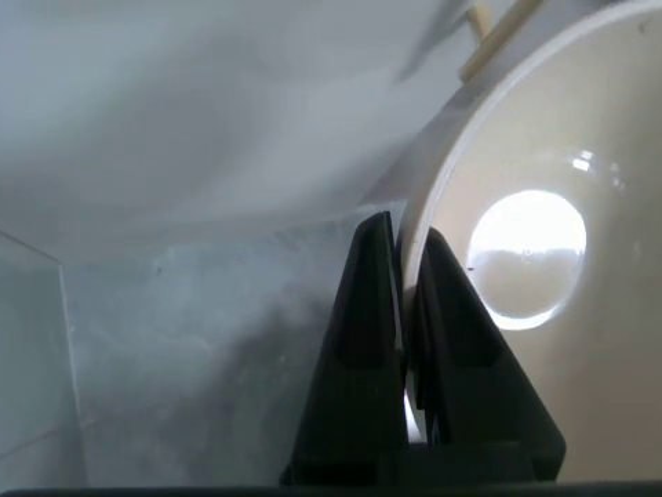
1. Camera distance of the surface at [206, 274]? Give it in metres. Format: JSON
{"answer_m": 0.767}
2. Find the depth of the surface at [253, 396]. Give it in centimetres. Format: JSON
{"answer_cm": 75.3}
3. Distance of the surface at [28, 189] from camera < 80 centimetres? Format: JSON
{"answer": true}
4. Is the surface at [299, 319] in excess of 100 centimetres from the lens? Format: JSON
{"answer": false}
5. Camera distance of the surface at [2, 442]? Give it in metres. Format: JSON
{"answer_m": 0.478}
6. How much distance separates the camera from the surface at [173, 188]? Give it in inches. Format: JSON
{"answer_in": 17.6}
